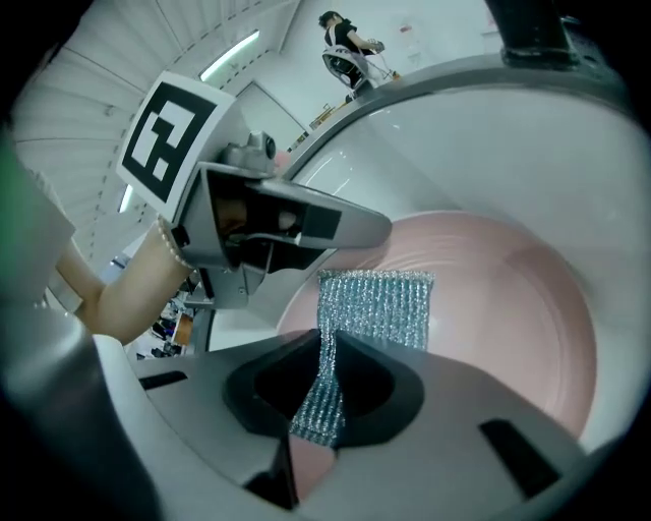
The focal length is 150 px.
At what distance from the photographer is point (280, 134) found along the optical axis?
3.14 metres

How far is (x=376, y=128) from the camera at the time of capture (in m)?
0.14

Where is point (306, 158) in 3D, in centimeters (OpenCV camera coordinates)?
(-2.8, -13.9, 19.3)

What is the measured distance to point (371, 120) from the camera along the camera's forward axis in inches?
5.63

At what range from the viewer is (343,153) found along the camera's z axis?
7.30 inches

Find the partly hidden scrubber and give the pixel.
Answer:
[377,302]

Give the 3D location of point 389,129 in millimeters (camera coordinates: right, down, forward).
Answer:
(69, -142, 135)

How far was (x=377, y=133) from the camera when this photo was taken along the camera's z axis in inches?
5.86

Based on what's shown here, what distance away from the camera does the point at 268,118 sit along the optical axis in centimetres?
282.4

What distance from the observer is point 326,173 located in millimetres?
198

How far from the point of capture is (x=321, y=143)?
185 mm

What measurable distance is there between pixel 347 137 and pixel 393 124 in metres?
0.07
